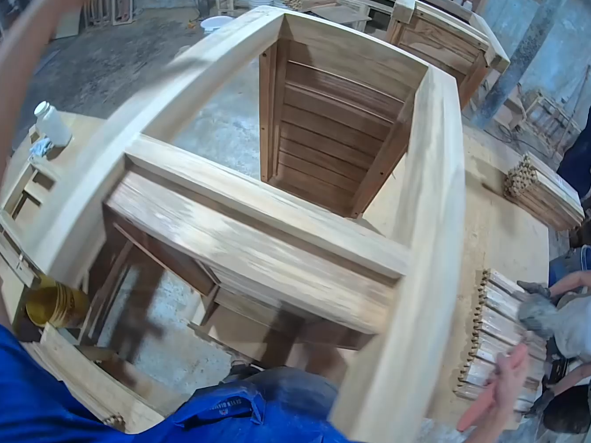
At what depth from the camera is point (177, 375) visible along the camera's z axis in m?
1.177

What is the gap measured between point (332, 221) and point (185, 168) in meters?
0.102

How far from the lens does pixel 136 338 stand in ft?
4.001

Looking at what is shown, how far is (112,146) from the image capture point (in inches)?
6.65

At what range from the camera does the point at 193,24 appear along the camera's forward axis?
250.3 cm

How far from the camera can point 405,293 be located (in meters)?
0.155

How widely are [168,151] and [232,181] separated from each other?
0.054 m

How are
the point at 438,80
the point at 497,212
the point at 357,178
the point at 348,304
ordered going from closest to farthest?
the point at 348,304
the point at 438,80
the point at 357,178
the point at 497,212

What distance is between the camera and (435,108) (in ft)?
0.809

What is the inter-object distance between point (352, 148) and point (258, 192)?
432mm

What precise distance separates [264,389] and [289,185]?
0.538m

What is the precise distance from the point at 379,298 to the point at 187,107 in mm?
223

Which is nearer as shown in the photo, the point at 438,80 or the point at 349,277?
the point at 349,277

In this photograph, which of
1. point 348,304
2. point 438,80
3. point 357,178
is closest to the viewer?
point 348,304

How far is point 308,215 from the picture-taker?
0.169 m

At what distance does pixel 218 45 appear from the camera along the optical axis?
23.8 cm

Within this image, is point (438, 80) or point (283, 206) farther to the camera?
point (438, 80)

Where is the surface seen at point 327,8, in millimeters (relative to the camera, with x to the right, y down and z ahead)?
(263, -1754, 1710)

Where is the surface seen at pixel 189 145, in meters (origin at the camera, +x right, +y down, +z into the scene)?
(-0.732, -0.530, 1.722)

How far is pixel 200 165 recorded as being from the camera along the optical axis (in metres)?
0.171

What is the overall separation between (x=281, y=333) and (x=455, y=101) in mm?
618

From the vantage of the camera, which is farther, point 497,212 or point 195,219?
point 497,212

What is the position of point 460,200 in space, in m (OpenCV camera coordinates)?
(0.138, -0.018, 0.197)
